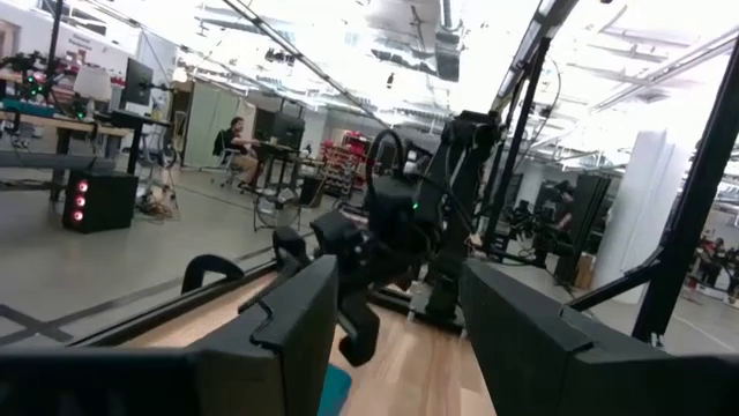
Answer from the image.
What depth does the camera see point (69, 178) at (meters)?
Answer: 2.976 m from the camera.
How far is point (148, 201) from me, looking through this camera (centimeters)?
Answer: Depth: 391.0 cm.
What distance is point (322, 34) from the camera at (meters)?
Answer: Maybe 5.008 m.
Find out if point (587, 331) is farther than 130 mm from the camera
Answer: Nope
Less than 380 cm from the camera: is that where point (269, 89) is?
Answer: Nope
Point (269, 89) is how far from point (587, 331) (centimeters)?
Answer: Just about 576.1 cm.
